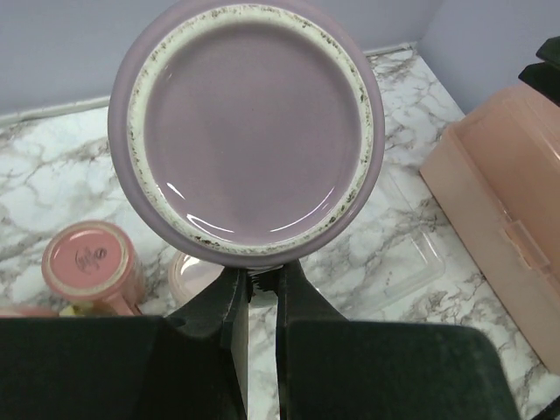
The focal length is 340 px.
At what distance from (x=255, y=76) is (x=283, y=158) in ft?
0.08

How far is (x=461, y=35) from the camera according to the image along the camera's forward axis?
0.74 m

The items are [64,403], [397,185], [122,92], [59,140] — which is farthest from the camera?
[397,185]

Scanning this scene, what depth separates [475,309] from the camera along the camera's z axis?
55.4 cm

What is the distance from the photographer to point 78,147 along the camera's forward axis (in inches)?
20.30

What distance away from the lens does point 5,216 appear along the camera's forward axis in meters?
0.45

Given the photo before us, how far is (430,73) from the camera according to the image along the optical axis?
0.78m

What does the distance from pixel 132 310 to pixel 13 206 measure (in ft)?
0.78

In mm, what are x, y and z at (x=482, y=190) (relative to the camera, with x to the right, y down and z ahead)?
(300, -36, 511)

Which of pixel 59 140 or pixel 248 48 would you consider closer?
pixel 248 48

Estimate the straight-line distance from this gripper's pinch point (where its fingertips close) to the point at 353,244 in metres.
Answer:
0.42

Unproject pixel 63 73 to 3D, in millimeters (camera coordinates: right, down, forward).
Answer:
(-322, -206, 497)

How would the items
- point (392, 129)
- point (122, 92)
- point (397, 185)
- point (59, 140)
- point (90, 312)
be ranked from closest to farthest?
point (122, 92), point (90, 312), point (59, 140), point (397, 185), point (392, 129)

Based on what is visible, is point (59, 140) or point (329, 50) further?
point (59, 140)

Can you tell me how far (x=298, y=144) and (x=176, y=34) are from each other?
0.147ft

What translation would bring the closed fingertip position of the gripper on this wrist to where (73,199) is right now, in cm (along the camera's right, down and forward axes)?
(-29.1, -3.9, 33.2)

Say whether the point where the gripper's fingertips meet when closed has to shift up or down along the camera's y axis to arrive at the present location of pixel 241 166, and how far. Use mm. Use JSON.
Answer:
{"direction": "up", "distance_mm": 33}

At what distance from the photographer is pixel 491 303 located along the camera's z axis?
56.4cm

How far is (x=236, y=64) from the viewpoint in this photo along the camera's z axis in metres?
0.10

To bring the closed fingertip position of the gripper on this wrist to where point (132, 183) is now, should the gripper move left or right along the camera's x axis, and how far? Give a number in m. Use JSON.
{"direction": "left", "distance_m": 0.035}

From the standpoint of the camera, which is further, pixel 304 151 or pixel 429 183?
pixel 429 183

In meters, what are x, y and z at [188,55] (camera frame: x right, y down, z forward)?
(-0.026, -0.044, 0.095)

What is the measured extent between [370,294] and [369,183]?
450 mm

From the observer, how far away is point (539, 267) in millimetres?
469

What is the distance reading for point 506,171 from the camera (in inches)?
19.16

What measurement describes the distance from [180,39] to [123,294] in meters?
0.34
